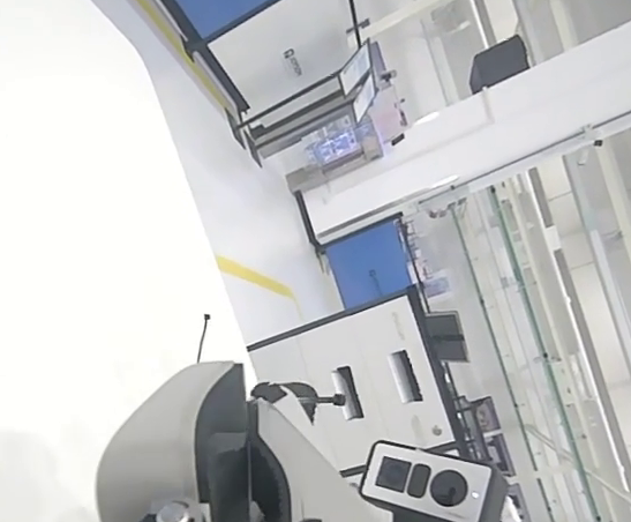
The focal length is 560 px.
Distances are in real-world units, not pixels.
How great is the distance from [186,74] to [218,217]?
0.743 metres

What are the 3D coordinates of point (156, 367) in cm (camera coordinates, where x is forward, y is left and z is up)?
(39.2, 12.5, -8.1)

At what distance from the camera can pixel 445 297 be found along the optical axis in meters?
4.954

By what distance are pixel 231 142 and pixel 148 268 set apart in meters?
2.921

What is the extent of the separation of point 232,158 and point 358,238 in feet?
6.627

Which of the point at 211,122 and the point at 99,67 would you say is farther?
the point at 211,122

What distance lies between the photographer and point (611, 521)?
4369mm

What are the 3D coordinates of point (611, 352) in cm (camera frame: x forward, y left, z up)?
(465.5, -245.9, -79.3)

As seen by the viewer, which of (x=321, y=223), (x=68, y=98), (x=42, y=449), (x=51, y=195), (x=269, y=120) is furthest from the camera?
(x=321, y=223)

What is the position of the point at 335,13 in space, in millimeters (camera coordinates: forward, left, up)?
(3313, -76, 1289)

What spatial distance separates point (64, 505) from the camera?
0.234 meters

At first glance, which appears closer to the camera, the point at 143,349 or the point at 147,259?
the point at 143,349

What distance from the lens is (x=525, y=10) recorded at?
16.067 feet

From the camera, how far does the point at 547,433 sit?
15.210 ft

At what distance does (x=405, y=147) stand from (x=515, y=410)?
2444mm

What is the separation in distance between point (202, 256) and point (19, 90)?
0.264 metres

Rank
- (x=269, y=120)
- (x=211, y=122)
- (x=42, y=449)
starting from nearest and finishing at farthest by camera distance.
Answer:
(x=42, y=449) → (x=211, y=122) → (x=269, y=120)

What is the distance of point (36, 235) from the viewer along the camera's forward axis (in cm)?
31.9

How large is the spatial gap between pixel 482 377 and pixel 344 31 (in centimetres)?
297.7

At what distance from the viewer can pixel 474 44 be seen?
5.068 meters

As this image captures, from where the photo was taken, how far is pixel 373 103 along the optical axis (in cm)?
416.3

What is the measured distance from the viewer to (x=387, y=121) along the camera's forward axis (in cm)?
439.4

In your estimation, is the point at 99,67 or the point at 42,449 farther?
the point at 99,67
